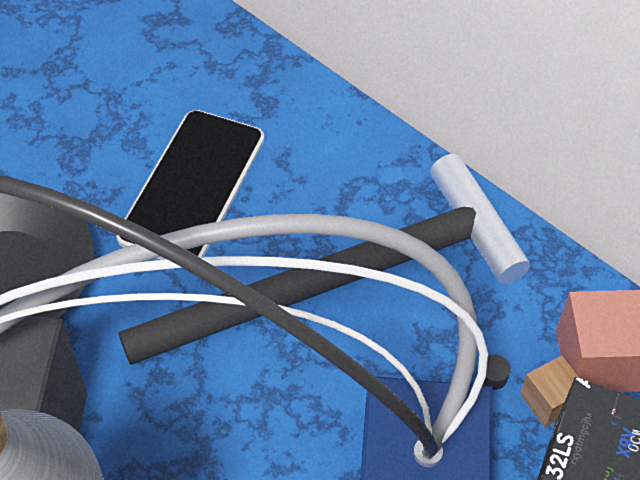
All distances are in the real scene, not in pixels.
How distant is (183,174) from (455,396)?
1.006 feet

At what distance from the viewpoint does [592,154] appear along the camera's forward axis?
1203mm

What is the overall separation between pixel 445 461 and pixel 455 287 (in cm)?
12.3

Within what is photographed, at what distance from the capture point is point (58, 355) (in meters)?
0.712

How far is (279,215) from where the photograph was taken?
25.11 inches

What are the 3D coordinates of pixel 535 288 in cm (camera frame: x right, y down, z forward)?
(16.1, 3.6, 85.6)

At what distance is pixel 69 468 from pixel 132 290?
1.175 feet

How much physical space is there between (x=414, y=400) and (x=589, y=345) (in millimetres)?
125

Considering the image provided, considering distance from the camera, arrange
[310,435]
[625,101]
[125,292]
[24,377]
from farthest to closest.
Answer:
1. [625,101]
2. [125,292]
3. [310,435]
4. [24,377]

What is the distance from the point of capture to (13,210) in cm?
87.5

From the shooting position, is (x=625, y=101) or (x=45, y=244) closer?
(x=45, y=244)

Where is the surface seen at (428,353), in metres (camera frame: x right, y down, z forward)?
(0.078, 0.082, 0.823)

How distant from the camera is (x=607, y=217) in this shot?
1.249 metres

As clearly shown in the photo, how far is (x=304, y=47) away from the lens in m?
1.479

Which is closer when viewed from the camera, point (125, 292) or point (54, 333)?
point (54, 333)

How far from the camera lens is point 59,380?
719 millimetres

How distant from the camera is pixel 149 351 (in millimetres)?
801
